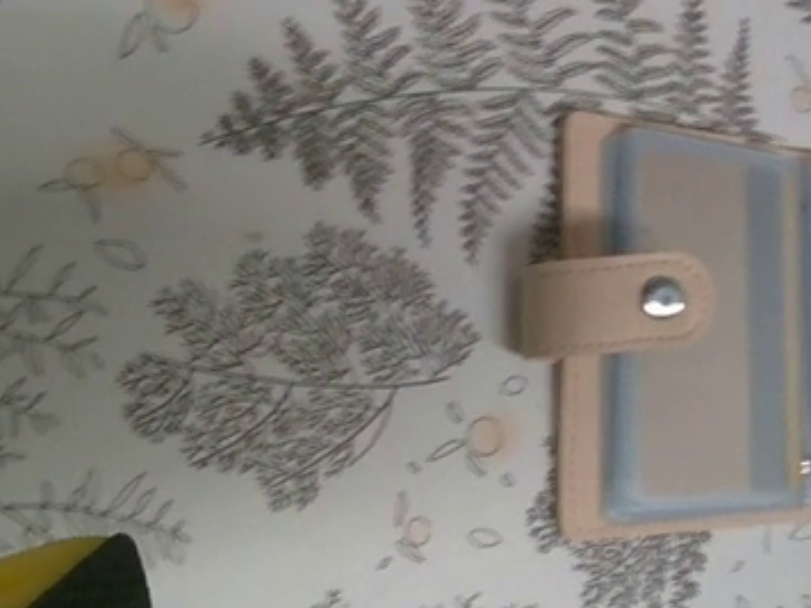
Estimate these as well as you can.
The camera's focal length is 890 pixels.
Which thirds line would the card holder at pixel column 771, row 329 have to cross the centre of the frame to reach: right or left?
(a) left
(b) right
a
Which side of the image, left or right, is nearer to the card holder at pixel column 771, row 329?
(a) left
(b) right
b
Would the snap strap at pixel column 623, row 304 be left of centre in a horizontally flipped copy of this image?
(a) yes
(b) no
a
